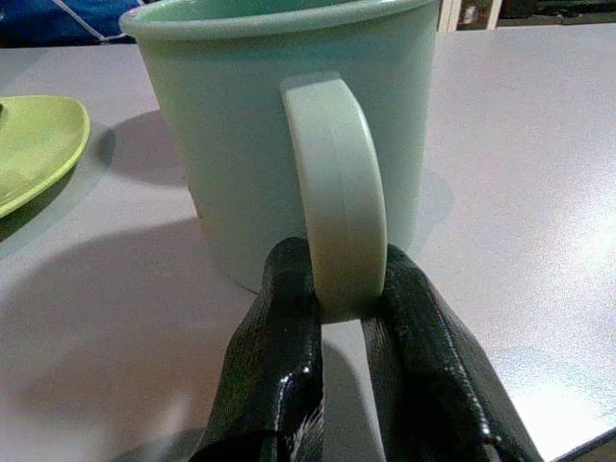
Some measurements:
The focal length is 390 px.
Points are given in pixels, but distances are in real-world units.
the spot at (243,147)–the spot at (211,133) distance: 1 centimetre.
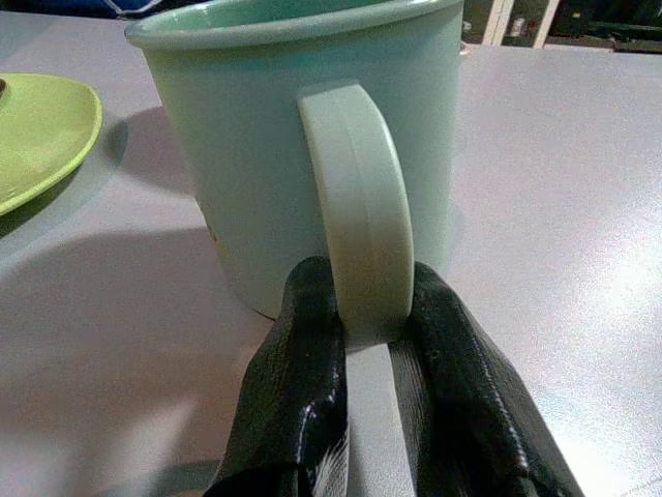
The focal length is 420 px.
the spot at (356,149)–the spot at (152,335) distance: 10 centimetres.
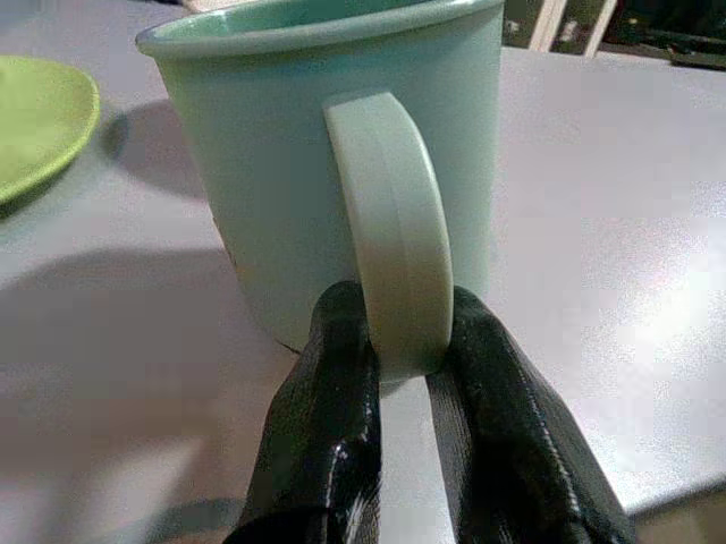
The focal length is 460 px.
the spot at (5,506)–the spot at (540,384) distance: 11 centimetres.
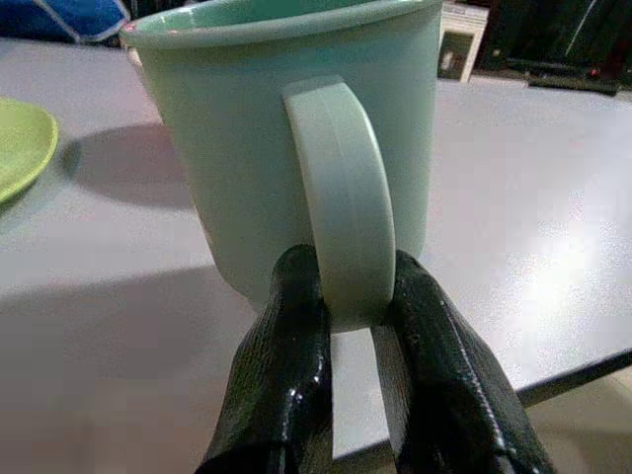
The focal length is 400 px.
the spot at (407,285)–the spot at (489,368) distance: 2 centimetres.
